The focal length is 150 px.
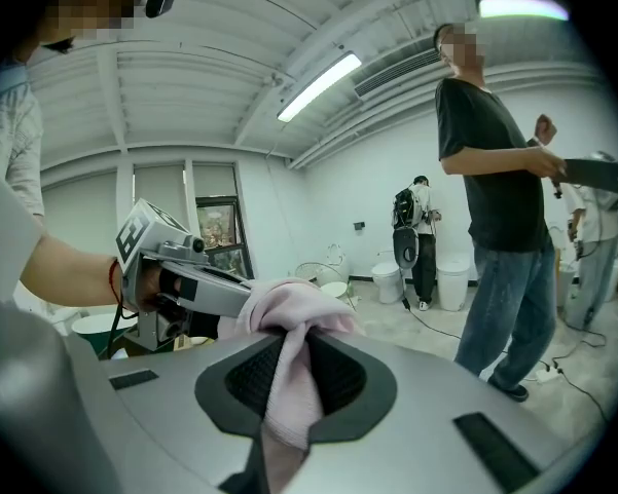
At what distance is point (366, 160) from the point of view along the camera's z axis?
2402 mm

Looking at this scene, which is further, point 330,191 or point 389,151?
point 330,191

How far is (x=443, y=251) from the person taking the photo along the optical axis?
1829 mm

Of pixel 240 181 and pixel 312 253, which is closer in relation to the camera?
pixel 240 181

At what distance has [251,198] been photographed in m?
2.547

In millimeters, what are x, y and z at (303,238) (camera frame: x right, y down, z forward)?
(-109, -173, 3258)

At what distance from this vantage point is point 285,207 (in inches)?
118.46

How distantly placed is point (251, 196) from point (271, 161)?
37.53 inches

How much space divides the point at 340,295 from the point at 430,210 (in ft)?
4.537

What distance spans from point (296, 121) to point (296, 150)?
860mm

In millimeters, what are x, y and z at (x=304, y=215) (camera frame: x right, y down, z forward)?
(-88, -693, 3322)

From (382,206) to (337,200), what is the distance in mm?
888

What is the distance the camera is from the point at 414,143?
1811 millimetres

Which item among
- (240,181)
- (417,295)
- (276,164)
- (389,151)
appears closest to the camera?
(417,295)

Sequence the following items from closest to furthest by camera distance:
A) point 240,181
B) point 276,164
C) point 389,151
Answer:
point 389,151 → point 240,181 → point 276,164

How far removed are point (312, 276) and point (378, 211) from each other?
1.901 metres

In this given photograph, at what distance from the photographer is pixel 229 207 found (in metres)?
2.566

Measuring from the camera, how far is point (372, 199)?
8.182 ft

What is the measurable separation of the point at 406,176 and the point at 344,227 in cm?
140.6

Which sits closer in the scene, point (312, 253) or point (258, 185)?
point (258, 185)

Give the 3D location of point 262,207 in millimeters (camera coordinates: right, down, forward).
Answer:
(-833, -711, 2683)

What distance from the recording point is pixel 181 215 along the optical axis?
1911 mm

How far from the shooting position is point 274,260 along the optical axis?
2.768m
